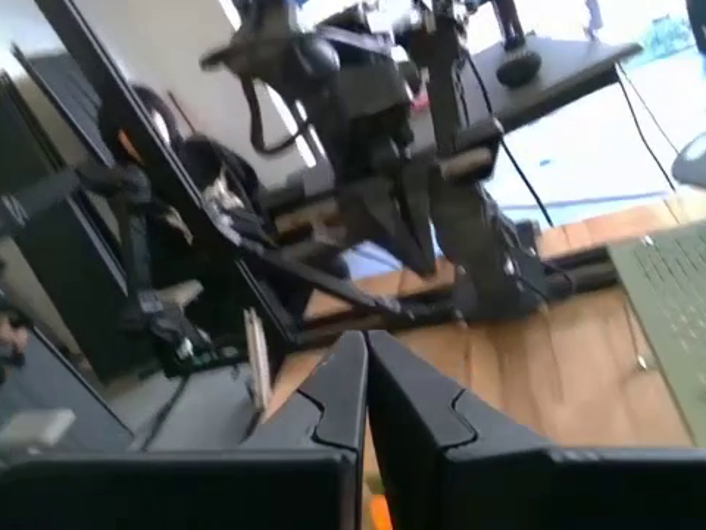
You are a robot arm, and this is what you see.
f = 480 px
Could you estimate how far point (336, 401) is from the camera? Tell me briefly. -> From the lens, point (336, 401) is about 0.070 m away.
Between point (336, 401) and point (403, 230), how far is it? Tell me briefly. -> Point (403, 230) and point (336, 401) sit about 0.264 m from each other.
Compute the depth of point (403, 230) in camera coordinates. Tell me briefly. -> The distance from the camera to point (403, 230) is 0.328 m.
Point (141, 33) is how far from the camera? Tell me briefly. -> Point (141, 33) appears at a camera distance of 3.127 m.
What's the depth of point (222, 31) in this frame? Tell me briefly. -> The depth of point (222, 31) is 3.195 m.
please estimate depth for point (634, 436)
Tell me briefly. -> Point (634, 436) is at a depth of 0.454 m.
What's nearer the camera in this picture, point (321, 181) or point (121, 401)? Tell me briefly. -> Between point (121, 401) and point (321, 181), the nearer to the camera turns out to be point (321, 181).
